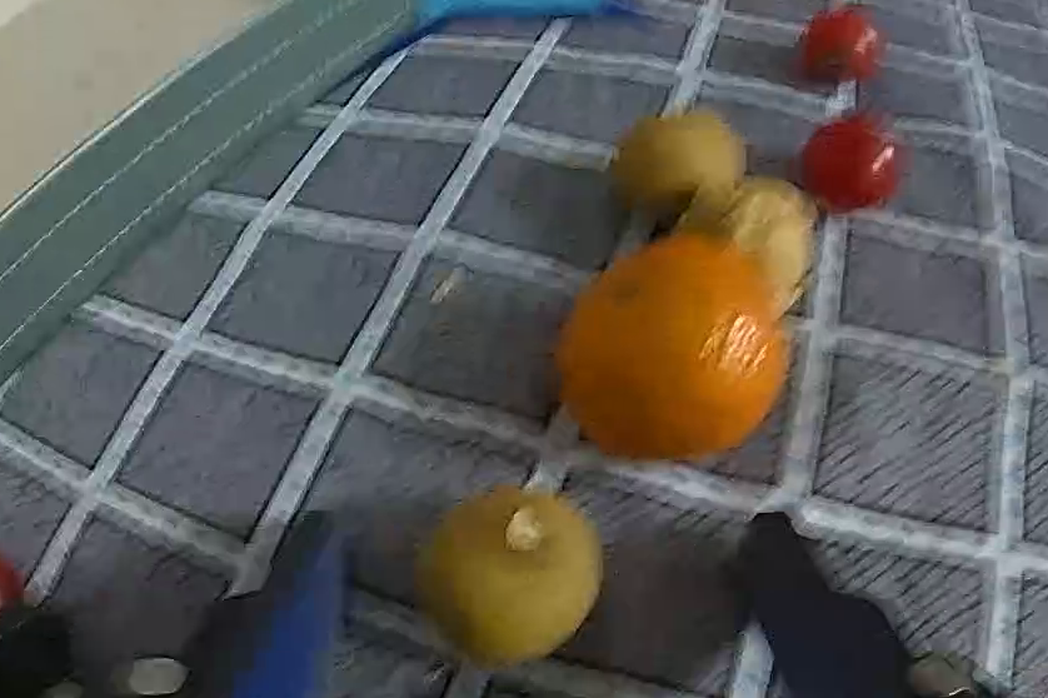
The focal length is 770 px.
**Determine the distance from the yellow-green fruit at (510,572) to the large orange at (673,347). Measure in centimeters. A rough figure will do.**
4 cm

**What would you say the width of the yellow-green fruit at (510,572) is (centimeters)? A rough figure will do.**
3 cm

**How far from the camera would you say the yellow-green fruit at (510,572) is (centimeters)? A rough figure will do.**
10 cm

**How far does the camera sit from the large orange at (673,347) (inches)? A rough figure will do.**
4 in

